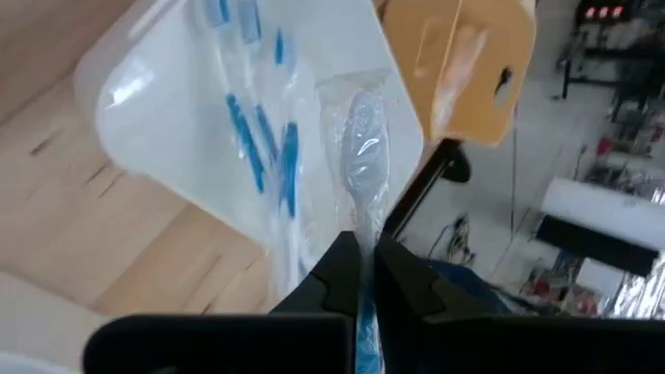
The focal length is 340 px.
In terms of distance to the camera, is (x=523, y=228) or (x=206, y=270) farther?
(x=523, y=228)

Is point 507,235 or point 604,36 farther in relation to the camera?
point 507,235

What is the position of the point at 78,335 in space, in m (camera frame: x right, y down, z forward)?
(-0.155, 0.090, 0.204)

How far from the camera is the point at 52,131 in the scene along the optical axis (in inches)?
6.46

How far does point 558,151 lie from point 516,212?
1.221 metres

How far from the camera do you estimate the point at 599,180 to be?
4815 millimetres

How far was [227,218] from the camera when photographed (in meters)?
0.191

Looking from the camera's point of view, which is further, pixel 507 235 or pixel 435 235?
pixel 507 235

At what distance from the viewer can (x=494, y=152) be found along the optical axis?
10.917 feet

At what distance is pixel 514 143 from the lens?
143.74 inches

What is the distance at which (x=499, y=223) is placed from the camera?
4265 millimetres

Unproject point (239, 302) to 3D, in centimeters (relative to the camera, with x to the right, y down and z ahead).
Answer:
(-8.2, 10.0, 29.4)

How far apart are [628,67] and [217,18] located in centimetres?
498.2

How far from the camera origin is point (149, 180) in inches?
8.08

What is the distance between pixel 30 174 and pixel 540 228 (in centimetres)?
636.8

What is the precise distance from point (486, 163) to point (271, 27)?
11.296 ft

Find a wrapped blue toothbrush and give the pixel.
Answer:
(364, 147)

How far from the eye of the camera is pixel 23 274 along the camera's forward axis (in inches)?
6.86
